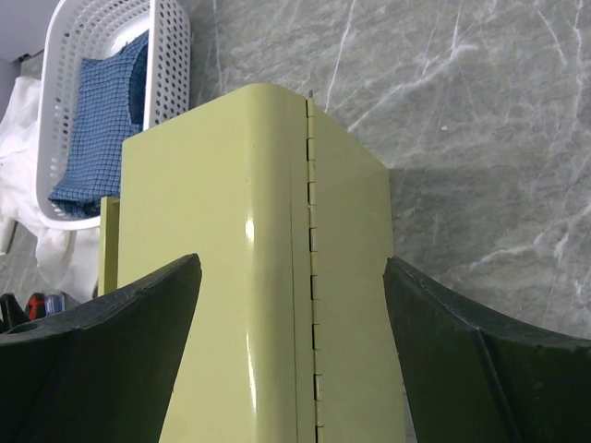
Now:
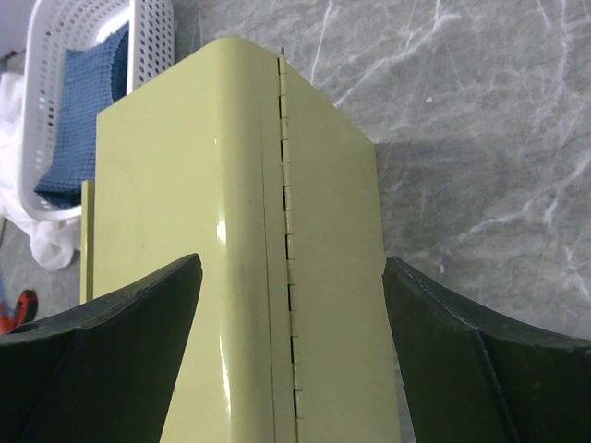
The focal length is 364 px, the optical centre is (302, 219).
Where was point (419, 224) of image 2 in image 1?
[431, 251]
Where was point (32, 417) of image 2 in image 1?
on the gripper
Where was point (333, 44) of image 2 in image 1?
[350, 67]
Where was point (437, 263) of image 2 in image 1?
hidden
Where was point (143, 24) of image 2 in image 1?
[161, 39]
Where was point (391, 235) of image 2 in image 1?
[403, 260]
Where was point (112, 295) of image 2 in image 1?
on the gripper
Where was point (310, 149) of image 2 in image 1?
[333, 187]
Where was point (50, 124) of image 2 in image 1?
[65, 132]
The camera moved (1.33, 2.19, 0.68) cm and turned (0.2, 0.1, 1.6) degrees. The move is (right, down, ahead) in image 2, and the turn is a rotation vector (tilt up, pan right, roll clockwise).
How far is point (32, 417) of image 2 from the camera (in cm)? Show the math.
Match in image 1: it moves with the camera, so can't triangulate
Estimated depth: about 6.3 cm
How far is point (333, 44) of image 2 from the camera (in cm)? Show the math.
Match in image 1: (350, 67)
Lens distortion: small
With the camera's turn undone = (350, 67) rotated by (-0.2, -0.1, -1.6) degrees = (345, 67)
Shift in y = 67 - 44 = 23 px
Pixels from centre = 67 - 219 = -152 px
Depth = (focal length * move down - pixels from centre * move ahead) / shift = (364 * 2.19 - (-152) * 0.68) / 23 = (797.16 - (-103.36)) / 23 = 900.52 / 23 = 39.2 cm
